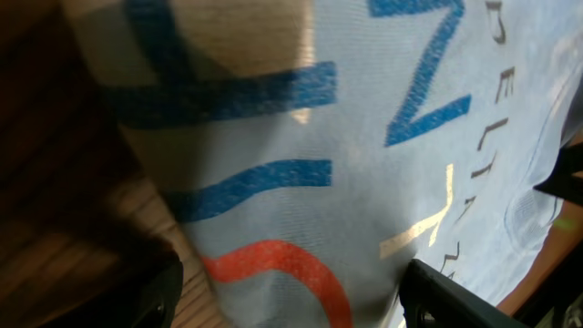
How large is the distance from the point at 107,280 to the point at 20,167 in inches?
1.57

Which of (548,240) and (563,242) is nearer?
(548,240)

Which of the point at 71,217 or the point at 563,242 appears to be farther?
the point at 563,242

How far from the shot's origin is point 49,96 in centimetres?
6.4

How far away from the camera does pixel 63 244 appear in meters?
0.077

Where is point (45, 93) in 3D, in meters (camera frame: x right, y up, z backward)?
(-0.054, 0.016, -0.064)

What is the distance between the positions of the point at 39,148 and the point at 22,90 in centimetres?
1.3

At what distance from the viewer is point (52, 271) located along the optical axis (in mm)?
79

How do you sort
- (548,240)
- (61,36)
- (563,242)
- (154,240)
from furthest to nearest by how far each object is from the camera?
(563,242) → (548,240) → (154,240) → (61,36)

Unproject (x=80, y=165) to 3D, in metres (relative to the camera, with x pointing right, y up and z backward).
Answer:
(-0.052, 0.000, -0.072)

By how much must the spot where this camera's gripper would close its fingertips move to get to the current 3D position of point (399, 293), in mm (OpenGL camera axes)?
(36, -8, -1)

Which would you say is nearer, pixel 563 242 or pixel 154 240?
pixel 154 240

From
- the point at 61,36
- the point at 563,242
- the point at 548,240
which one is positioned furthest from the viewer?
the point at 563,242

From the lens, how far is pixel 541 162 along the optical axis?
15.4cm

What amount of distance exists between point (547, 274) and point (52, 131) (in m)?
0.445

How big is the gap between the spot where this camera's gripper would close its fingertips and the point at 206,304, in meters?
0.038

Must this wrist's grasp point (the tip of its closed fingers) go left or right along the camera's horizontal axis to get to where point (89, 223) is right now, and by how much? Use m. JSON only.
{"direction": "left", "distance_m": 0.053}

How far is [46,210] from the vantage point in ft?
0.238

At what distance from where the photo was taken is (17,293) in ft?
0.252

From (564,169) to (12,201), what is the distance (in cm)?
22.9

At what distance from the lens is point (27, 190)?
2.72 inches

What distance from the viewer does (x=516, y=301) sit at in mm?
307

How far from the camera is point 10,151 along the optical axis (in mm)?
65

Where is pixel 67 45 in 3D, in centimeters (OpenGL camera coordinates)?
(-4.8, 2.6, -6.3)

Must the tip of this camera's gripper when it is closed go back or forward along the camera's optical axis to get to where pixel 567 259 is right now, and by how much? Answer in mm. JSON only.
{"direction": "forward", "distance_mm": 236}

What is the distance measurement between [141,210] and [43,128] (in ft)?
0.100

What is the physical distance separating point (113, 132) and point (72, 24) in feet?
0.080
